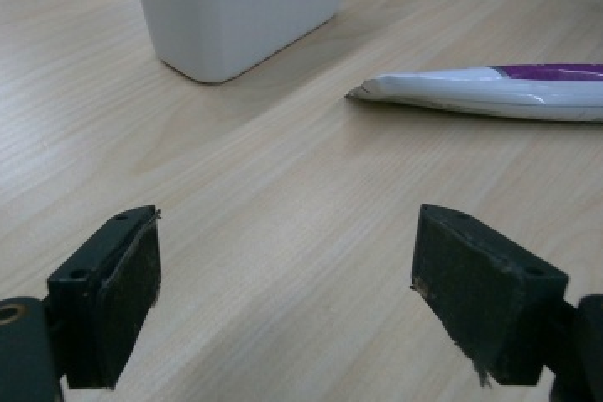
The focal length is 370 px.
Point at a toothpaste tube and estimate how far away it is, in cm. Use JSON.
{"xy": [563, 93], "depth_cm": 19.2}
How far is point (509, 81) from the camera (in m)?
0.189
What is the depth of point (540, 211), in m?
0.178
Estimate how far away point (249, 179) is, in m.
0.188
